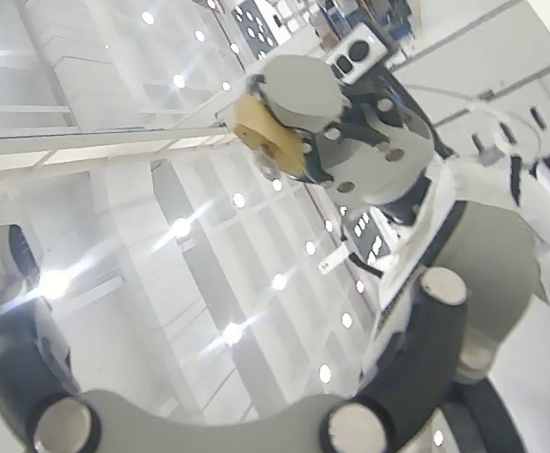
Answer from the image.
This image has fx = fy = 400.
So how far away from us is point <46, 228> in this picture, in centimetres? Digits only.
336.9
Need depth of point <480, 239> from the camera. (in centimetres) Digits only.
10.7
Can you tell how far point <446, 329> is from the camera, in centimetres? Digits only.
9.4
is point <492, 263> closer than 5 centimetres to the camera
no
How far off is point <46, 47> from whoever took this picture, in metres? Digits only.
3.617
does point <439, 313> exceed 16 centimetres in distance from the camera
no
